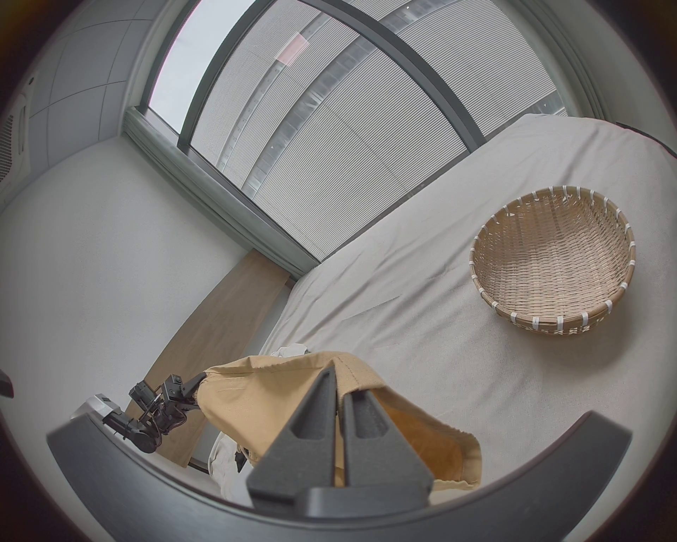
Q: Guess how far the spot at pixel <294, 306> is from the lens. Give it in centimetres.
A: 114.5 centimetres
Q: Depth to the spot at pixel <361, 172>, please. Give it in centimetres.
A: 104.6 centimetres
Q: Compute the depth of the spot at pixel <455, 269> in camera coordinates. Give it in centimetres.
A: 39.0 centimetres
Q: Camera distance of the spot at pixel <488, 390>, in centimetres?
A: 18.7 centimetres
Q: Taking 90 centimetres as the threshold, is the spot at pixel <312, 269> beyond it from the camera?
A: yes
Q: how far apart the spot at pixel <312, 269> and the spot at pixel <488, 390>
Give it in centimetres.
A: 134.4 centimetres
